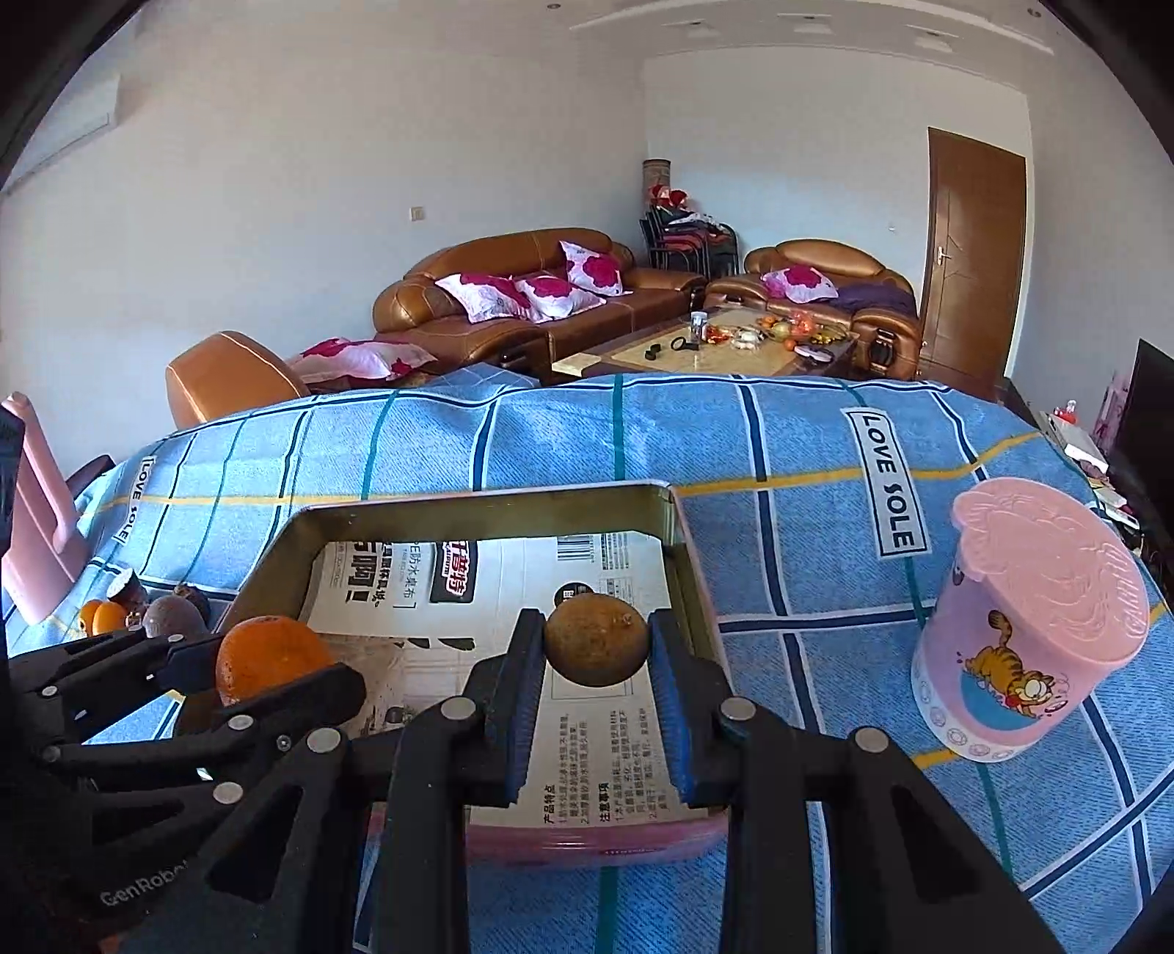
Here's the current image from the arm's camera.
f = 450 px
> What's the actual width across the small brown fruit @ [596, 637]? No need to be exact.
about 3cm
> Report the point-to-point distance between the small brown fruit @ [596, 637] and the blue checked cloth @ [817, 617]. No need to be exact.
about 14cm
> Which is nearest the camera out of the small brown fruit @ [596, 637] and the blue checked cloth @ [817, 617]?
the small brown fruit
